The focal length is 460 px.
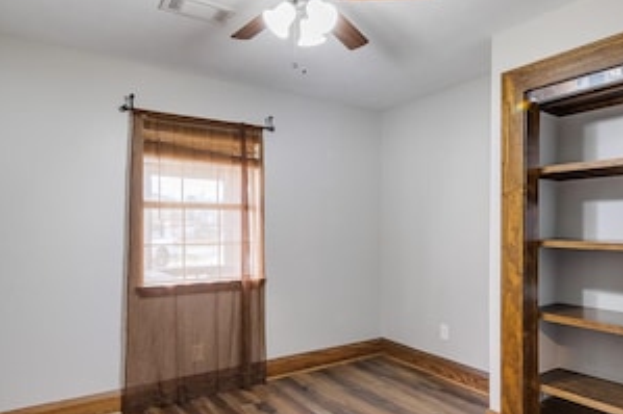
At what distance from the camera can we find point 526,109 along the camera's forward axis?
264 cm

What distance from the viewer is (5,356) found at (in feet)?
9.73

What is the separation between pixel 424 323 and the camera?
13.4 ft

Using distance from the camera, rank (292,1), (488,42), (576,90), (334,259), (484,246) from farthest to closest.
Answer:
(334,259) > (484,246) > (488,42) > (576,90) > (292,1)

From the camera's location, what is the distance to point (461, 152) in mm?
3826

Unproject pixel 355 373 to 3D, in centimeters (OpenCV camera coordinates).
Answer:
(42, 153, 399)

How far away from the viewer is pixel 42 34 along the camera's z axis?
313 cm

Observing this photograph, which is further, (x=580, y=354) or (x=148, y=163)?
(x=148, y=163)

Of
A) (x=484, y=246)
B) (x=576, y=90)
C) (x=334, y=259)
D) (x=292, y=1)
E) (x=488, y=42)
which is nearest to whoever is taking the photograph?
(x=292, y=1)

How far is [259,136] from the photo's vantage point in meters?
3.95

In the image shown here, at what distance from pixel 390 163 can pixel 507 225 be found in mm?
2055

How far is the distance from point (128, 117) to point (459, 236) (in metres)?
2.71

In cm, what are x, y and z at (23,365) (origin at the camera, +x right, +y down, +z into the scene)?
(-182, 105, 301)

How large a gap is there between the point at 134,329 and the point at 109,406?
1.83 ft

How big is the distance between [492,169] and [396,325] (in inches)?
84.2

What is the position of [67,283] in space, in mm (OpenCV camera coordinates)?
(-1619, 554, 3207)

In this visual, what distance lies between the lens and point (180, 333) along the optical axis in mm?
3487

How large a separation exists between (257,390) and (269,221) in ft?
4.64

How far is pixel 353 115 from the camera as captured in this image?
4582mm

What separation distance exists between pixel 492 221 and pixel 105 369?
9.25 feet

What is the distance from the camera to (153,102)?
359 cm

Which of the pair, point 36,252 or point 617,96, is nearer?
point 617,96

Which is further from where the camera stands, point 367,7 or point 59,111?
point 59,111
